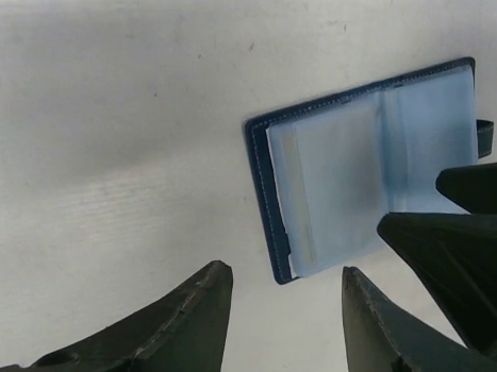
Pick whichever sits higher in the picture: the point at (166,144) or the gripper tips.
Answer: the point at (166,144)
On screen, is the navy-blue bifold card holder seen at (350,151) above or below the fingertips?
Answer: above
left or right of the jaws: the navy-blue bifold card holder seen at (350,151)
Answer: right
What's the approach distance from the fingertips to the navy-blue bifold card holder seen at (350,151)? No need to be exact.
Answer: 12 cm
